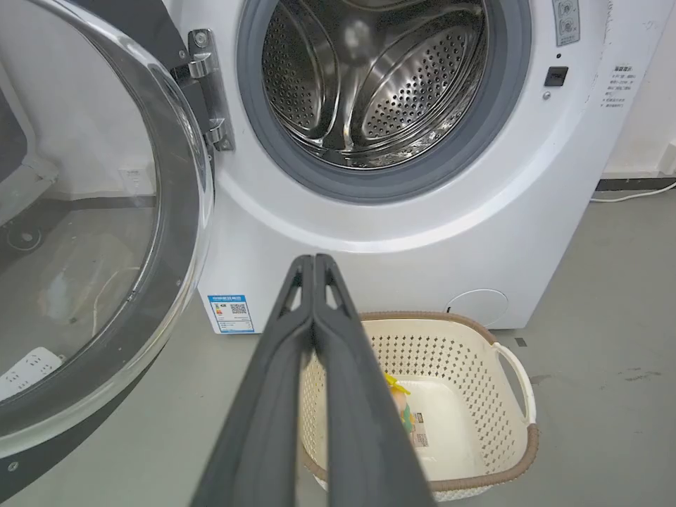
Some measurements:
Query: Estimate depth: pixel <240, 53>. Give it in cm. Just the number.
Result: 37.6
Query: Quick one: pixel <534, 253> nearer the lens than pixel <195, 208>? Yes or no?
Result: no
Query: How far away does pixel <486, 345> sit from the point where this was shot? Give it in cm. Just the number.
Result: 51.9
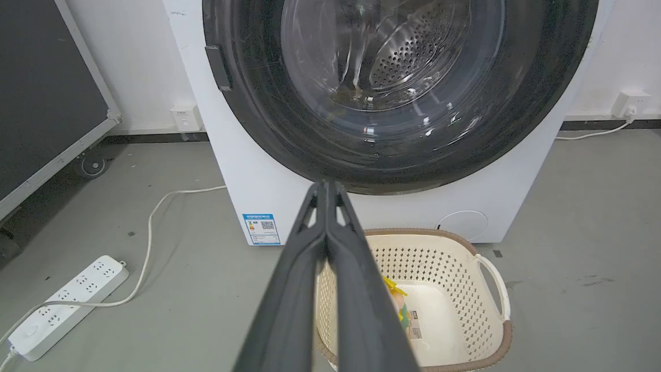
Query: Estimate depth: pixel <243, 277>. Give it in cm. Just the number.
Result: 66.4
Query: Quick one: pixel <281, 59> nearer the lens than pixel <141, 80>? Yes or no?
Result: yes
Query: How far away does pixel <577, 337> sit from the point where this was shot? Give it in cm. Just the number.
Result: 51.5
